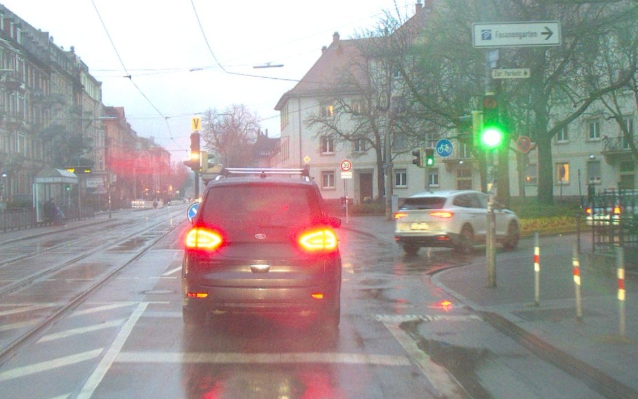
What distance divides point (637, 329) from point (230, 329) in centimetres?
422

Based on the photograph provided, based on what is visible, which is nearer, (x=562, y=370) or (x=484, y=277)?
(x=562, y=370)

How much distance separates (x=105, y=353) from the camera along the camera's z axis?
9084 mm

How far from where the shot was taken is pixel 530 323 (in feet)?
34.7

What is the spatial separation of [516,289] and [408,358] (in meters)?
6.09

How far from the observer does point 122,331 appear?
33.1 ft

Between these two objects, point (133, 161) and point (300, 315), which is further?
point (133, 161)

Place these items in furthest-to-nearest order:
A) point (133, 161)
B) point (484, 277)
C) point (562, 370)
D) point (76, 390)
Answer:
point (133, 161) → point (484, 277) → point (562, 370) → point (76, 390)

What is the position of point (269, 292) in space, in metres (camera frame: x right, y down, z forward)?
(-0.53, 0.93, 9.62)

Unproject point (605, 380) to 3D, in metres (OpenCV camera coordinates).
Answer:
(2.52, 1.51, 8.06)

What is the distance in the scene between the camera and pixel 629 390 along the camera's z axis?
24.4ft

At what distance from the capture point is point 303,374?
26.6 ft

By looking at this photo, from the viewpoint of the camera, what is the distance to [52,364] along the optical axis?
8.22 m

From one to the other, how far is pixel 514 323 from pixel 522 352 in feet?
6.44

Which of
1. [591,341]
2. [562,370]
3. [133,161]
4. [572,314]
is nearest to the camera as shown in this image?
[562,370]

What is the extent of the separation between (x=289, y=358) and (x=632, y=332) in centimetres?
352

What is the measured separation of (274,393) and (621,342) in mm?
3507

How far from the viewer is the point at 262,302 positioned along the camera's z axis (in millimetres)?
9570

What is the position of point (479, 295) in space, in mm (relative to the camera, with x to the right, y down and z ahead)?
(2533, 1444, 14426)

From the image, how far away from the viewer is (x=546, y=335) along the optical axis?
996 cm

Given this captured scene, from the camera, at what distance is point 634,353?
28.1 feet

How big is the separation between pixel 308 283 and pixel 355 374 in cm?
170

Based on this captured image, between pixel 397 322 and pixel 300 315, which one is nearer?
pixel 300 315
